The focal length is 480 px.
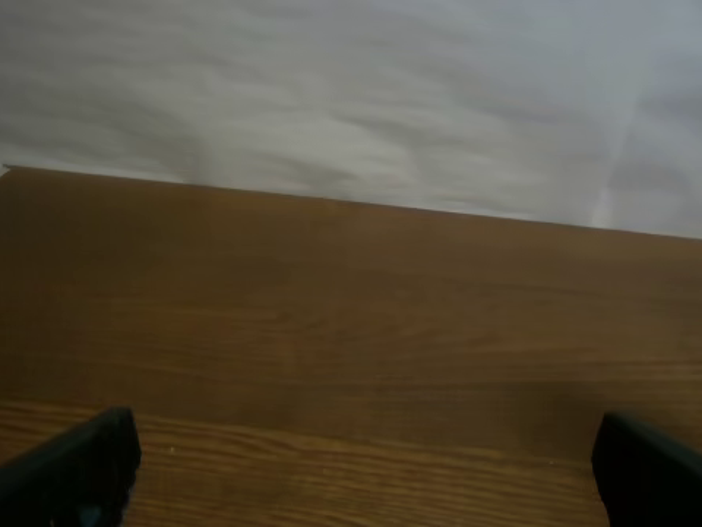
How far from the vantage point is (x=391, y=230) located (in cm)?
56.9

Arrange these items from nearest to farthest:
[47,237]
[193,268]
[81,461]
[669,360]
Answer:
[81,461] → [669,360] → [193,268] → [47,237]

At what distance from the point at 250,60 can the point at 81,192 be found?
0.272 meters

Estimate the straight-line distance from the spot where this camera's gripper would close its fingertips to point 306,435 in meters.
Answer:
0.224

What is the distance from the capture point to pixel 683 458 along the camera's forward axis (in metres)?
0.072

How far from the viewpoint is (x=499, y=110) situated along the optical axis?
0.565 m

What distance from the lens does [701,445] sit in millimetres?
316

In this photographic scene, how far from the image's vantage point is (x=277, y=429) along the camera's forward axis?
0.307 meters

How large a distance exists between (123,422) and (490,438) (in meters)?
0.270

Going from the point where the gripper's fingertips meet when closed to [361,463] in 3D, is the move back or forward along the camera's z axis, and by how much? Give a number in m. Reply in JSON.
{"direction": "forward", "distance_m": 0.194}

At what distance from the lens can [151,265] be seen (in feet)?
1.531

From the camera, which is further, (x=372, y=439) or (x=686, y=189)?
(x=686, y=189)

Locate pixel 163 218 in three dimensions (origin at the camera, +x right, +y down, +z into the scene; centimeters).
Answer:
(-21.8, -5.2, 55.4)

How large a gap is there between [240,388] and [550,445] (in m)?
0.214

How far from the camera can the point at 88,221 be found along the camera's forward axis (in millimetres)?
537

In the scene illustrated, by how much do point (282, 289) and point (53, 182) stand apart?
0.395 m

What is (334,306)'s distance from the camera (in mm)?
428

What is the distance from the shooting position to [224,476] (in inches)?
10.92

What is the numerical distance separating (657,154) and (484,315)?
0.341 meters

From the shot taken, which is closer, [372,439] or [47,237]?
[372,439]

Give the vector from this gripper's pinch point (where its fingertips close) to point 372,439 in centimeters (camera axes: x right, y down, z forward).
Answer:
(1.2, 7.8, 20.8)

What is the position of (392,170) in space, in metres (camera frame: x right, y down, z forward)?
(0.054, -0.120, 0.615)

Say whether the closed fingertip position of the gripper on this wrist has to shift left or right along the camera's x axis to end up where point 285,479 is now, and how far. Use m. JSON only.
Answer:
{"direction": "left", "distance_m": 0.040}

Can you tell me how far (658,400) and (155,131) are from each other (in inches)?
24.40

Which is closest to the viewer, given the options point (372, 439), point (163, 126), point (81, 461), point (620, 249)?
point (81, 461)

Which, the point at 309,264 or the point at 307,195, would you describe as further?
the point at 307,195

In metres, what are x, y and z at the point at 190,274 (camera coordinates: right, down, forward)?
(-0.154, 0.011, 0.458)
